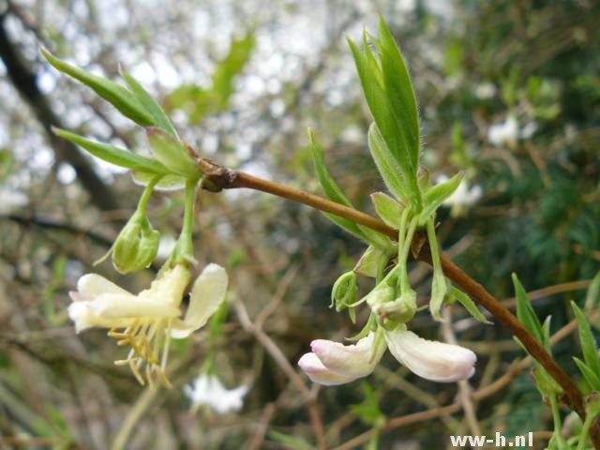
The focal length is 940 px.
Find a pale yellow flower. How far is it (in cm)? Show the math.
Location: (147, 313)
Endpoints: (76, 326), (224, 298)
Apparent size = sqrt((224 - 76)**2 + (326 - 298)**2) = 151 px
Real size ~ 1.7 cm
Depth = focal length * real size / apparent size = 940 * 1.7 / 151 = 10.6 cm
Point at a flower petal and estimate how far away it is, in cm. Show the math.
Location: (430, 356)
Endpoints: (385, 339), (473, 372)
Apparent size = sqrt((473 - 385)**2 + (372 - 339)**2) = 94 px
Real size ~ 1.0 cm
Depth = focal length * real size / apparent size = 940 * 1.0 / 94 = 10.0 cm
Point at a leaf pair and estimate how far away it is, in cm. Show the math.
Location: (391, 112)
Endpoints: (380, 17), (415, 208)
Apparent size = sqrt((415 - 380)**2 + (208 - 17)**2) = 194 px
Real size ~ 2.3 cm
Depth = focal length * real size / apparent size = 940 * 2.3 / 194 = 11.1 cm
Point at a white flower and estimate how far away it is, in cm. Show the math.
Location: (373, 349)
Endpoints: (298, 362), (476, 358)
Apparent size = sqrt((476 - 298)**2 + (362 - 358)**2) = 178 px
Real size ~ 2.0 cm
Depth = focal length * real size / apparent size = 940 * 2.0 / 178 = 10.6 cm
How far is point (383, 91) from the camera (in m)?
0.11
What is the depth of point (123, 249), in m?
0.11
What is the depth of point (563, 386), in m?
0.11
